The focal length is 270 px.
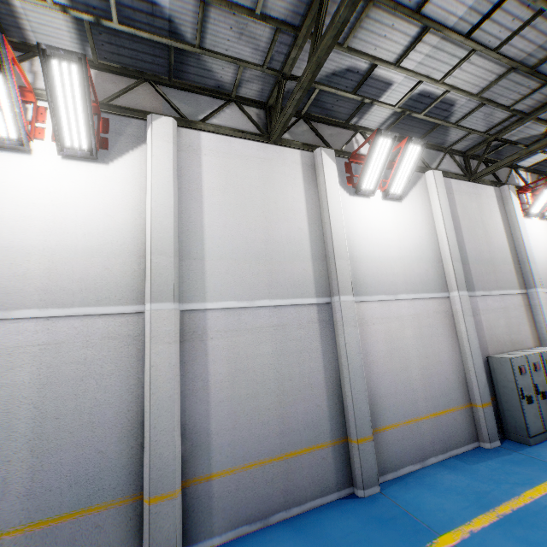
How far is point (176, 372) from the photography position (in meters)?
4.80

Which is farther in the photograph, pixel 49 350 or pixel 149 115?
pixel 149 115

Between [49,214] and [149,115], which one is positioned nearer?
[49,214]

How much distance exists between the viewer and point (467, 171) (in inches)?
383

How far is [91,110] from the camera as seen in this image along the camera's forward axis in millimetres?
4746

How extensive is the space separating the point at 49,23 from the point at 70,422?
689 cm

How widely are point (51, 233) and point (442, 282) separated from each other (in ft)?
31.0

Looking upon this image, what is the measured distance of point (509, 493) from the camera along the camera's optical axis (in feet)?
17.5

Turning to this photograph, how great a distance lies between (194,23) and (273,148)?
8.95ft

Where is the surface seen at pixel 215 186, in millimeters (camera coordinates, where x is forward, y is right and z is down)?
(6023, -1271, -1911)

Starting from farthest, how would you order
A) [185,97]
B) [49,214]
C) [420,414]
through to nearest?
[420,414], [185,97], [49,214]

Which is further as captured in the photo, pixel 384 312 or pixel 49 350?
pixel 384 312

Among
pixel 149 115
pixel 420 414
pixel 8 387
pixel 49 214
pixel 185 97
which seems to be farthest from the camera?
pixel 420 414

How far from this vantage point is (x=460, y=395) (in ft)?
24.3

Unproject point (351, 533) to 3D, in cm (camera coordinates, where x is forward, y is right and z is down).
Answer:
(466, 133, 443)

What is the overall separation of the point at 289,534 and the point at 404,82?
9.90 m

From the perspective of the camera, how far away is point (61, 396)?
4316 millimetres

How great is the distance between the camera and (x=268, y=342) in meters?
5.74

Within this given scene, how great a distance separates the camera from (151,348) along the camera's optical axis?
4.71 m

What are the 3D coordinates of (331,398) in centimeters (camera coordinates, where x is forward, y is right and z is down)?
(600, 126, 275)

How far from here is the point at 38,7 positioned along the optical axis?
4.65 m

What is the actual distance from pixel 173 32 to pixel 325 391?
7.83m

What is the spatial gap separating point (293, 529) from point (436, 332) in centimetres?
575
